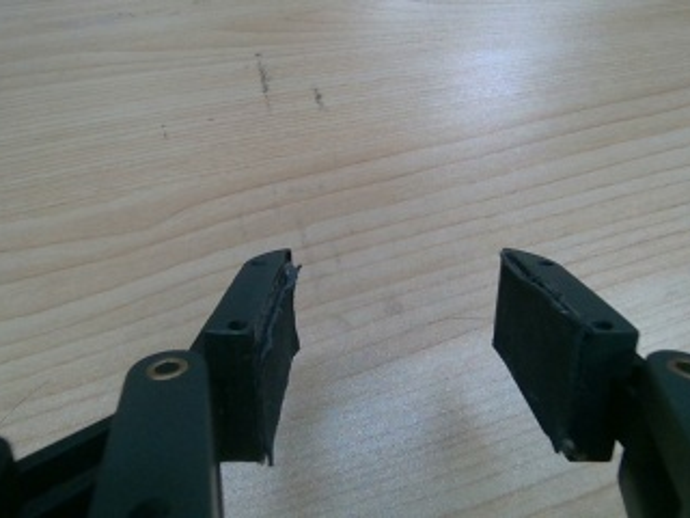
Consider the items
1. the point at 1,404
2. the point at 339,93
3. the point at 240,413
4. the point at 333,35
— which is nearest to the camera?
the point at 240,413

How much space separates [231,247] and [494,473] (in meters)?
0.103

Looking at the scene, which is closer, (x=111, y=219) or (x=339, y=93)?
(x=111, y=219)

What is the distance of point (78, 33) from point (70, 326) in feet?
0.535

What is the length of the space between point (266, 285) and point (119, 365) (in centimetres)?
7.4

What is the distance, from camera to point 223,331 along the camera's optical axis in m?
0.073

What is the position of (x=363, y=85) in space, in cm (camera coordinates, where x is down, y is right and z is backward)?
(-7.5, 0.8, -20.3)

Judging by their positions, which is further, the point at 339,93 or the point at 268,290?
the point at 339,93

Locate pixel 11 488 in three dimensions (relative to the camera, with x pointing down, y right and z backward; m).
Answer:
(0.027, -0.040, -0.055)

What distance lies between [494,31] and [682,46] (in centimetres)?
8.6

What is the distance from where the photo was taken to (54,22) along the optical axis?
0.233m

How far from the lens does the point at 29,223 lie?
0.164m

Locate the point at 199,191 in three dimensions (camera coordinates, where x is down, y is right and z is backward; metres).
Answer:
(-0.025, -0.053, -0.171)

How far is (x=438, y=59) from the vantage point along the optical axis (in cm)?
21.2

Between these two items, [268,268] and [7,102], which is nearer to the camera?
[268,268]

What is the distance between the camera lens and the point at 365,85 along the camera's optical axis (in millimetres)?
203

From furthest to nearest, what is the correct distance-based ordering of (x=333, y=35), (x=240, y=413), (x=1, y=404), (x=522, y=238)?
1. (x=333, y=35)
2. (x=522, y=238)
3. (x=1, y=404)
4. (x=240, y=413)

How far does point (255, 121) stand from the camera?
0.191 metres

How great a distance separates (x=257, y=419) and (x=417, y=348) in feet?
0.230

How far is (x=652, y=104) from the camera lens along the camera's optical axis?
19.4 cm

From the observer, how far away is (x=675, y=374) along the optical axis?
0.212ft

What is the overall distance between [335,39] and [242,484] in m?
0.193

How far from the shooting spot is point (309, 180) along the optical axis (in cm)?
17.3
